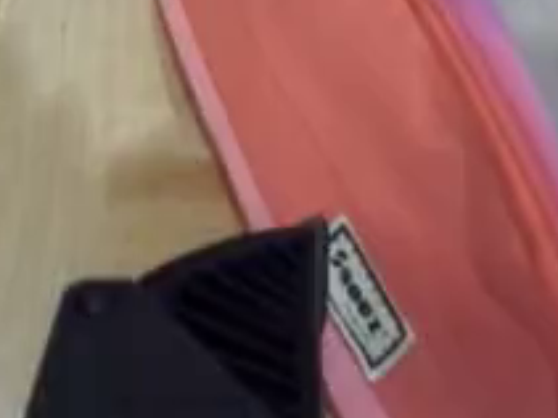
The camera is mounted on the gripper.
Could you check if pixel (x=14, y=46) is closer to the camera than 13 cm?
no
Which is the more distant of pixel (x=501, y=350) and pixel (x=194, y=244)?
pixel (x=194, y=244)
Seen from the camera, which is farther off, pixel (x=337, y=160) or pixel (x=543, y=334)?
pixel (x=337, y=160)
